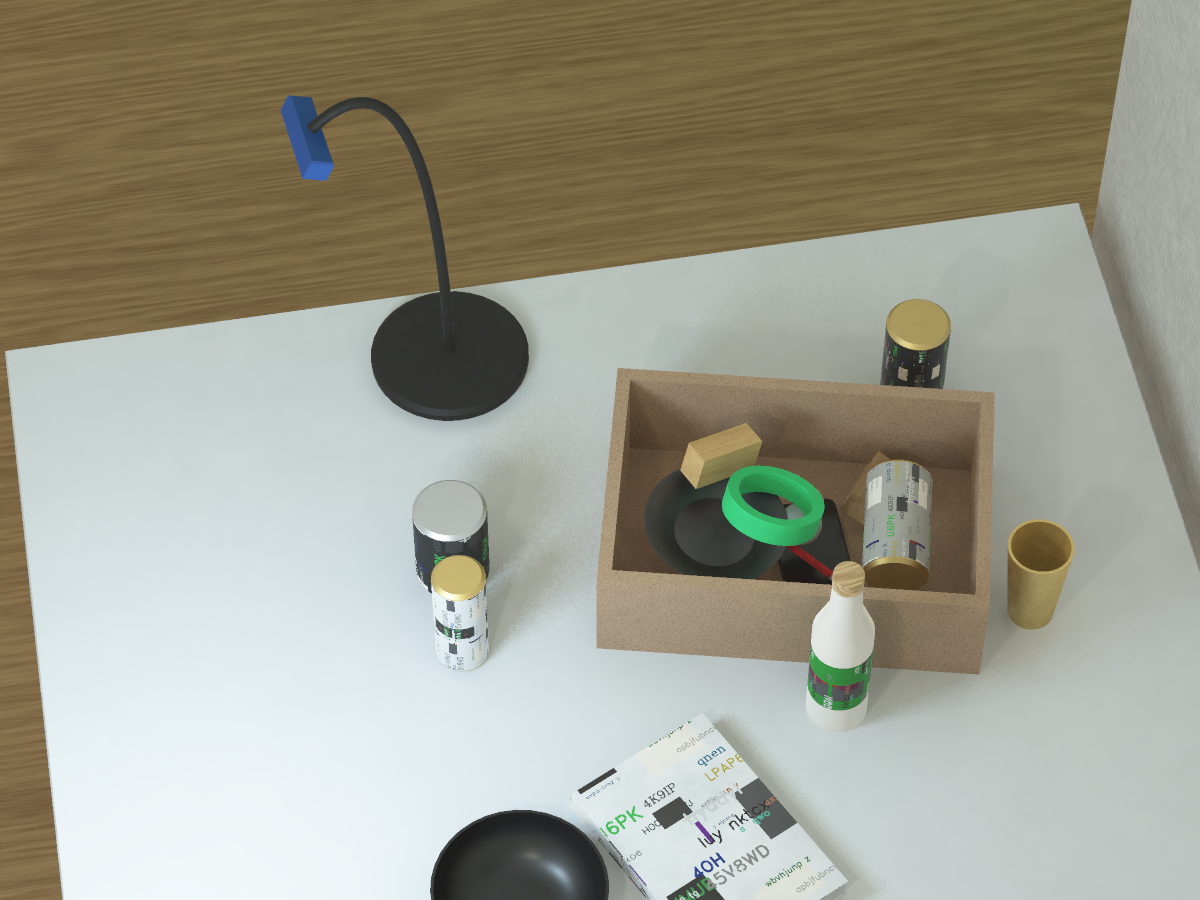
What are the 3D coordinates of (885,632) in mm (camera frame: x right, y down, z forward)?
(279, 178, 3642)

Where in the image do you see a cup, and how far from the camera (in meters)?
(1037, 571), 3.625 meters

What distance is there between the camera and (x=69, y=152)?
5162 millimetres

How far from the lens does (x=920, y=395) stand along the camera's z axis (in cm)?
374.2

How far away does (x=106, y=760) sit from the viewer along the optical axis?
11.909 ft

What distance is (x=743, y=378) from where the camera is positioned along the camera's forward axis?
3.754 meters

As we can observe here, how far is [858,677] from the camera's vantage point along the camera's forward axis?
357.7cm

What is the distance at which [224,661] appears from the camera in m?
3.697

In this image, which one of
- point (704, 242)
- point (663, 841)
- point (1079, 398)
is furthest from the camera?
point (704, 242)

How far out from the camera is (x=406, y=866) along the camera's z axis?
3.560 metres

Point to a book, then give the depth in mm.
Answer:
[702,825], 3560 mm

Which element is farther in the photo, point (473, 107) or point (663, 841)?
point (473, 107)

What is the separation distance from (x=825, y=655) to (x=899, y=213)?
1646 millimetres

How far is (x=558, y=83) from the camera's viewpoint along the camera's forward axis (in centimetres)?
523.7

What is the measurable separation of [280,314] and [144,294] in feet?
3.597

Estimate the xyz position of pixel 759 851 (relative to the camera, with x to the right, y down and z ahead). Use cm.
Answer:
(15.2, 38.2, 354.3)

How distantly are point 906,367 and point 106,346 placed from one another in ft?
2.765

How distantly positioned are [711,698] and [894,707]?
18.0 centimetres

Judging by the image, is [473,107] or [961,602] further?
[473,107]
